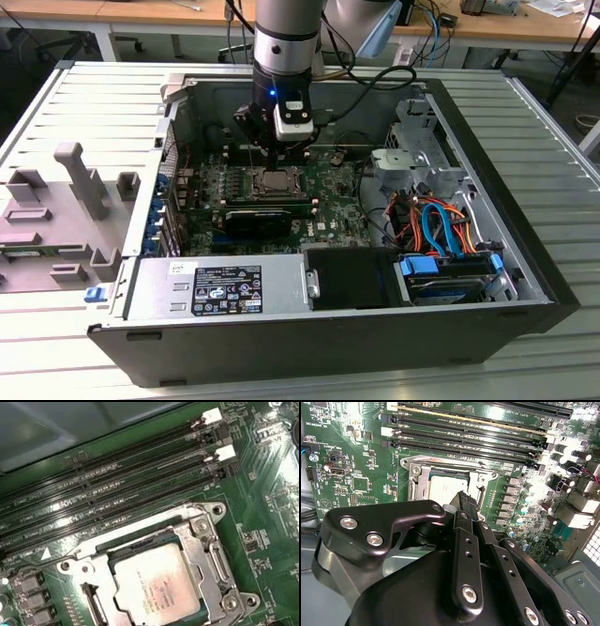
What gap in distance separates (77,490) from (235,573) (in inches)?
4.03

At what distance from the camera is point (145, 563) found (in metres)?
0.203

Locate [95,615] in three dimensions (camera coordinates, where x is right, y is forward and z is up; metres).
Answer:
(-0.030, 0.206, -0.057)

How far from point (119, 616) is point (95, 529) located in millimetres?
51

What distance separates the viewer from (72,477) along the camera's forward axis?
206 millimetres

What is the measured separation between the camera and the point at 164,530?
205mm

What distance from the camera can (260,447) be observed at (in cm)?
20.5

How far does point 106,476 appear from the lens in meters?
0.206

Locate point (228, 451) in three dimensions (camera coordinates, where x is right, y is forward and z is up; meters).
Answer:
(0.041, 0.189, 0.033)

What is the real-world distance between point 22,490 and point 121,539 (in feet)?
0.213

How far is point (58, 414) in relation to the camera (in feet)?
0.454

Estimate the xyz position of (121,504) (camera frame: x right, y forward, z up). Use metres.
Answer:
(-0.016, 0.207, 0.005)

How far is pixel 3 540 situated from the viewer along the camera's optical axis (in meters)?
0.209

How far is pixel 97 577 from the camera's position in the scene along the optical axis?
20.6 cm

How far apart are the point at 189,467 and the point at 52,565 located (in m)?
0.098

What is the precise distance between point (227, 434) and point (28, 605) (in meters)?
0.147

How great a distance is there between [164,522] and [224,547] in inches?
1.47

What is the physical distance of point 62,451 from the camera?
20.6 centimetres
